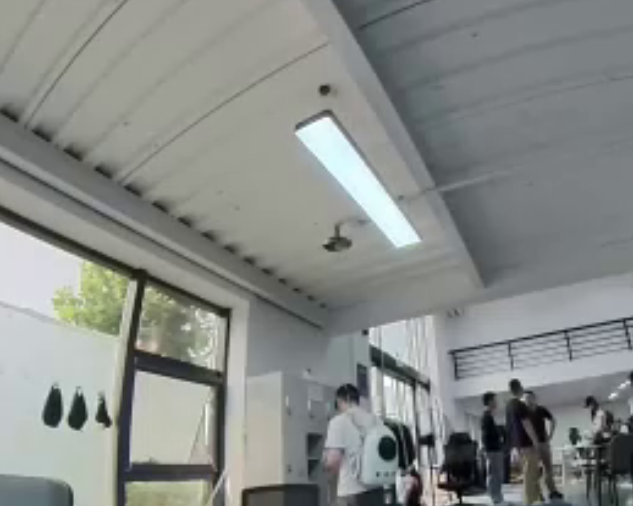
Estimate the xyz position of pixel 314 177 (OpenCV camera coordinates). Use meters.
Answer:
(-0.023, -0.541, 2.790)

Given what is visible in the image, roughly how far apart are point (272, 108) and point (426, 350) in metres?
4.459

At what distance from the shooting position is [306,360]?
4.304m

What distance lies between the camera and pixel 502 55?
1.843m

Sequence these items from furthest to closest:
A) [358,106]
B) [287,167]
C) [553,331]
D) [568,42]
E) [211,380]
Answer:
[553,331] → [211,380] → [287,167] → [358,106] → [568,42]

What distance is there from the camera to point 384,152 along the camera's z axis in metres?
2.549

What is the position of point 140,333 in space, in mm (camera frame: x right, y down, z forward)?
(-1545, 627, 3187)

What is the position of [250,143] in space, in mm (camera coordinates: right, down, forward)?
(-429, -711, 2537)

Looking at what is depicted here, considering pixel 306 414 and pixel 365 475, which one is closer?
pixel 365 475

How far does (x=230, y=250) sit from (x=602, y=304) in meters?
4.815

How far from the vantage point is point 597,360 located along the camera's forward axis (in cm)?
397.4

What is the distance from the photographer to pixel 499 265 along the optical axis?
3.629m

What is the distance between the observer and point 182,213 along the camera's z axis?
3.171m

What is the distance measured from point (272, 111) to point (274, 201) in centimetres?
85.4

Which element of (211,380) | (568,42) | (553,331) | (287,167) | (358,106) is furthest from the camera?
(553,331)

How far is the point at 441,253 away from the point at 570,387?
315.2 cm

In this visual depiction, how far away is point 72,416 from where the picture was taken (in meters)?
2.437

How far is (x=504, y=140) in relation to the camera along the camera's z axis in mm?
2334

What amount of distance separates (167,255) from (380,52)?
2299 millimetres

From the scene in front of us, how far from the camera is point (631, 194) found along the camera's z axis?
2.487 m

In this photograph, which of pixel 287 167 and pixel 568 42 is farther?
pixel 287 167

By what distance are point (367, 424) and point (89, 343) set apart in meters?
2.298

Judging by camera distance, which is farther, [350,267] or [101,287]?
[350,267]
